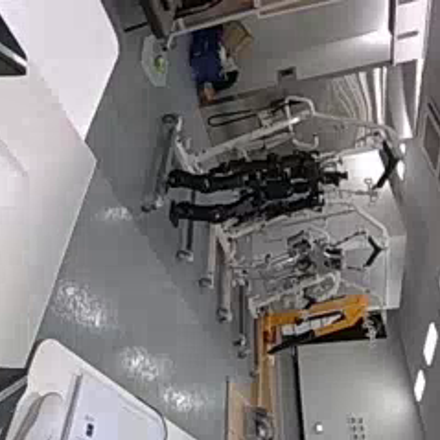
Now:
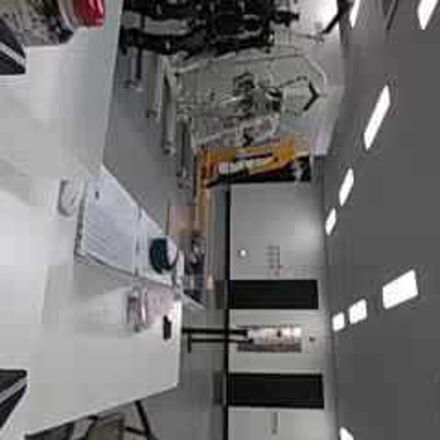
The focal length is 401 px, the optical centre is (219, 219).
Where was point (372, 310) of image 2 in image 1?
out of view
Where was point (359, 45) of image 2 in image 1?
[414, 195]
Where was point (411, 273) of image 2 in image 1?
out of view
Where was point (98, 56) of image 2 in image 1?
[40, 257]
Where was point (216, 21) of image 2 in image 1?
[262, 188]
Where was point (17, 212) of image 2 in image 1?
out of view
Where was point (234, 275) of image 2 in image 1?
out of view
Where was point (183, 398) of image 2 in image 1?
out of view
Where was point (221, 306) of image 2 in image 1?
out of view
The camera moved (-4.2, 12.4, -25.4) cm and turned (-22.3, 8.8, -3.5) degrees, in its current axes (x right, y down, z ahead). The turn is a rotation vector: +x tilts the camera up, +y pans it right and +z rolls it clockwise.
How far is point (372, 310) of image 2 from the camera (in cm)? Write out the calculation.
Same point in image 1: out of view, so can't triangulate
Depth by eye: about 584.0 cm
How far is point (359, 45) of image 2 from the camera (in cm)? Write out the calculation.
Same point in image 1: (414, 195)
Lens distortion: small
Corrected for the turn = (414, 195) rotated by (22.3, -8.8, 3.5) degrees = (363, 44)
Disparity in x = 363 - 359 = 4 px, too small to triangulate
Depth by eye: about 642.2 cm
